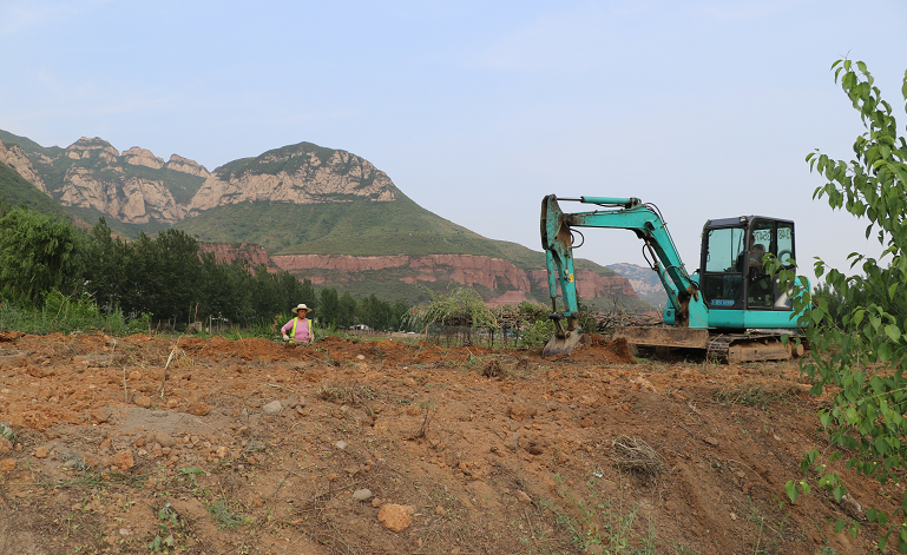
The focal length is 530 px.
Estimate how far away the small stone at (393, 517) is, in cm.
339.8
